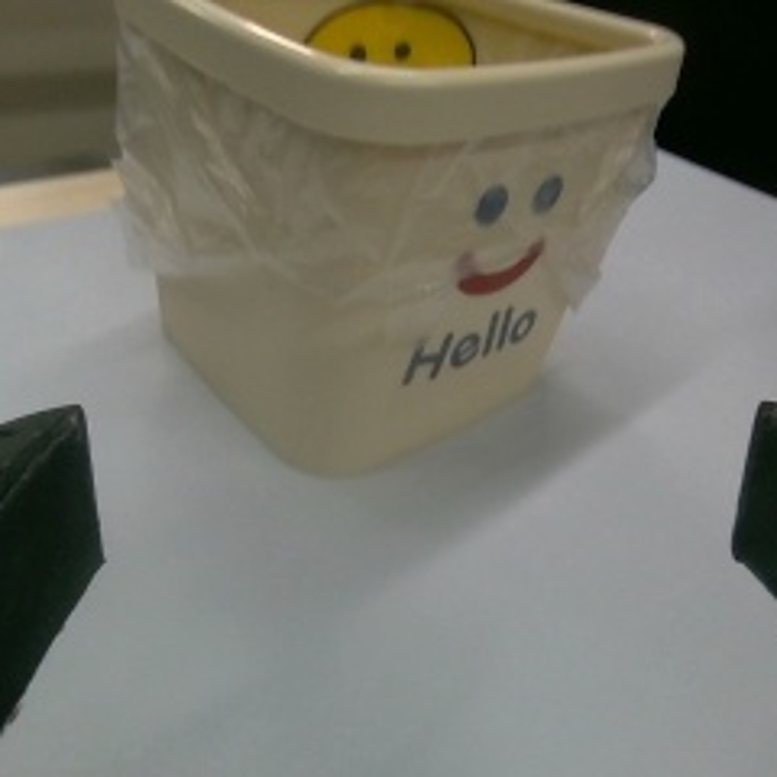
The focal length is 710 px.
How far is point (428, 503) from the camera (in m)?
0.26
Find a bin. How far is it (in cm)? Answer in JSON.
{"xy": [386, 157], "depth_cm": 18.0}
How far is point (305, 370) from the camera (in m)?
0.24
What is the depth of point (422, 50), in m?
0.33
